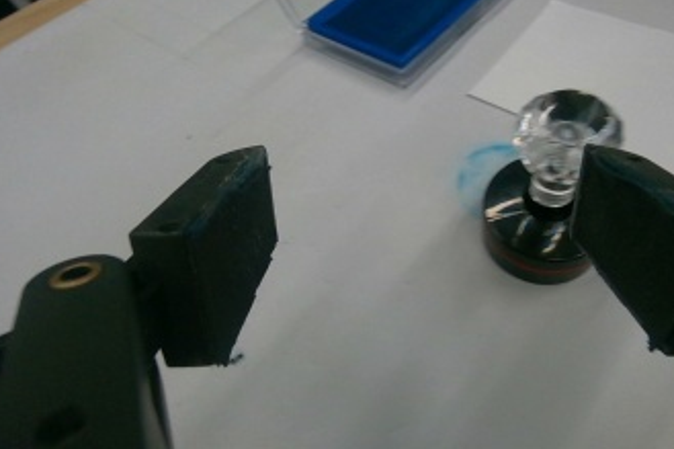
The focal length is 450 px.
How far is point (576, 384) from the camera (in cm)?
16.1
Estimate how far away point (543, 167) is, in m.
0.15
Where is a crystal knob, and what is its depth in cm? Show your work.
Position in the image: (568, 119)
Edge pixels: (530, 173), (596, 97)
Apparent size = √((596 − 530)² + (173 − 97)²) = 101 px
Actual size ≈ 3.2 cm
Depth = focal length × actual size ÷ apparent size = 450 × 3.2 ÷ 101 = 14.3 cm
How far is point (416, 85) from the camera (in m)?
0.26
